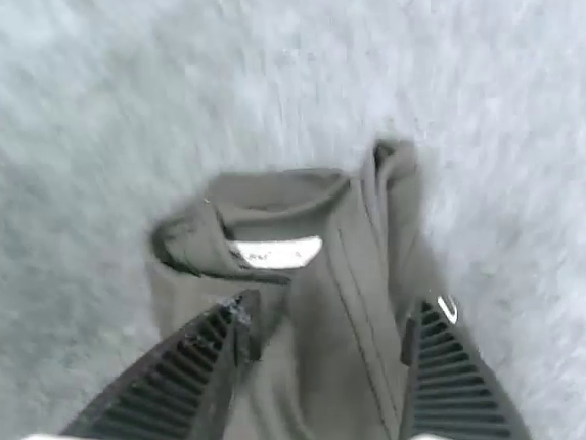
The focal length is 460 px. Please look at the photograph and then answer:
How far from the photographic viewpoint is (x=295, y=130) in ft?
0.660

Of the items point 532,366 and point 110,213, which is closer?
point 110,213

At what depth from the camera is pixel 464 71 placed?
0.696ft

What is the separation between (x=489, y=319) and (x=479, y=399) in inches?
5.55

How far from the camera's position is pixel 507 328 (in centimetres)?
21.7

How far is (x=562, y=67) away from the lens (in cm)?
22.0

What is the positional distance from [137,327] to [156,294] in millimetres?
18

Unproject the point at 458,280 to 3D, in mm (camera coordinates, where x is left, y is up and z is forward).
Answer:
(-77, -28, 213)

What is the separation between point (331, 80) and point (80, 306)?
143 millimetres

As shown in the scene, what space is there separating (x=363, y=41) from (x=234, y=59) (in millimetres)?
57

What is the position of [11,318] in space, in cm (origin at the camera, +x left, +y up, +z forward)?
(11.4, -4.0, 18.7)

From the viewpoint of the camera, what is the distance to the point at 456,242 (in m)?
0.213

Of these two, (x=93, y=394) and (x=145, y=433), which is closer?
(x=145, y=433)

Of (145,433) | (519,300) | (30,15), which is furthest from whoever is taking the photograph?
(519,300)

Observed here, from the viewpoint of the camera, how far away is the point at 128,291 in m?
0.192

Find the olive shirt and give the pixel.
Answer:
[305, 204]

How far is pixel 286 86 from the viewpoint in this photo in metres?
0.200

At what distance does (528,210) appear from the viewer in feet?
0.716
